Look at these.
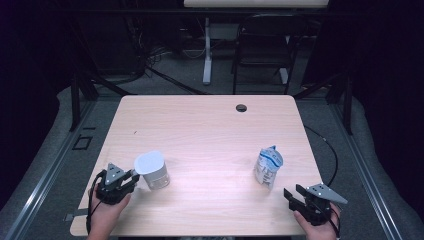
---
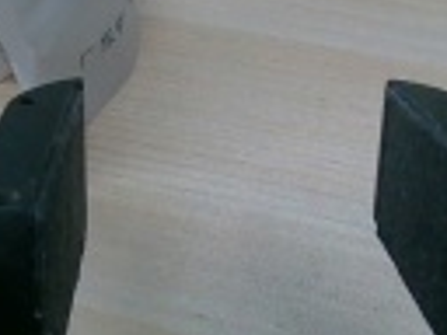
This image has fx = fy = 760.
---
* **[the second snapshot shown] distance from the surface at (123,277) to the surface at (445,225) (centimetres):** 8.9
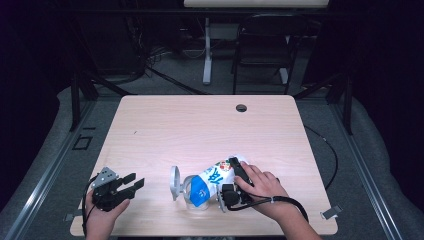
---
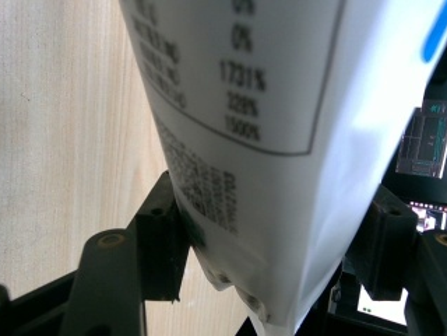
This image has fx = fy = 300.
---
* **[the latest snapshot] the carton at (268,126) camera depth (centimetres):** 4.3
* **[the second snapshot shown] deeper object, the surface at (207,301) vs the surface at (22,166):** surface at (207,301)
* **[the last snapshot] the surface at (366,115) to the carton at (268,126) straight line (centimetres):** 1.5
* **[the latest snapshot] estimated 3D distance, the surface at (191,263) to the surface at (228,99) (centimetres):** 29.9
